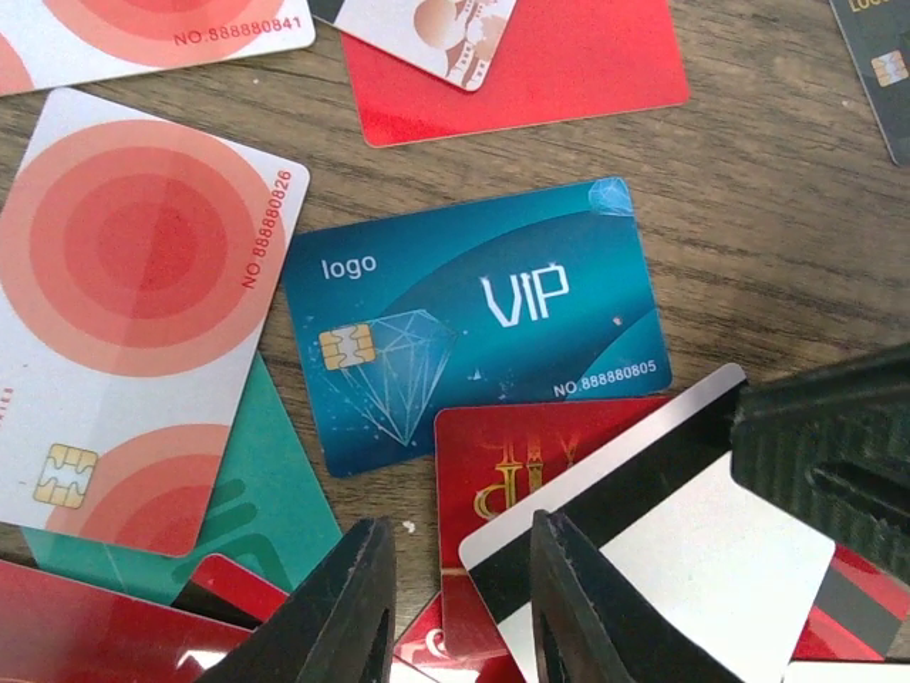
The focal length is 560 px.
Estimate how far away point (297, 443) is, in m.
0.119
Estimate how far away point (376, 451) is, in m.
0.122
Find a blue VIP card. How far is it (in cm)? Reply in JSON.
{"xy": [506, 299], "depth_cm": 13.0}
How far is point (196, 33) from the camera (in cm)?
11.9
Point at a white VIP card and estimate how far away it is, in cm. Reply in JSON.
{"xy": [147, 226], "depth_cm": 11.5}
